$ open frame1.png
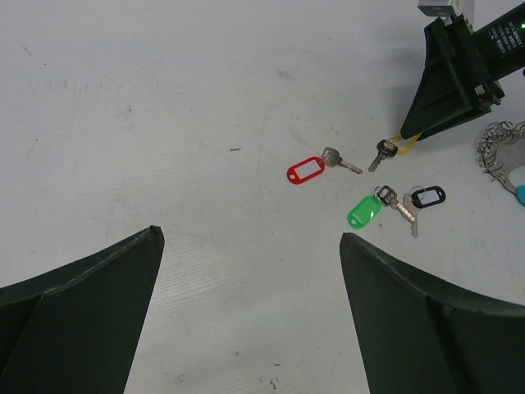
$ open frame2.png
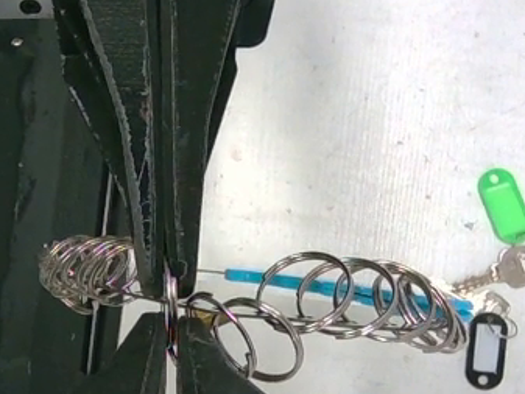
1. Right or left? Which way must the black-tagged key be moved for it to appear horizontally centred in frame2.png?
Left.
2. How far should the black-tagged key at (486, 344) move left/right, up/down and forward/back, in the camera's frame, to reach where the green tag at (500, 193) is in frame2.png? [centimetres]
Right: 1.0 centimetres / up: 9.5 centimetres / forward: 0.2 centimetres.
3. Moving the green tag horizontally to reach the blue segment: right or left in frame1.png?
Right.
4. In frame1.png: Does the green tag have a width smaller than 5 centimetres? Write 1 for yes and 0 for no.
1
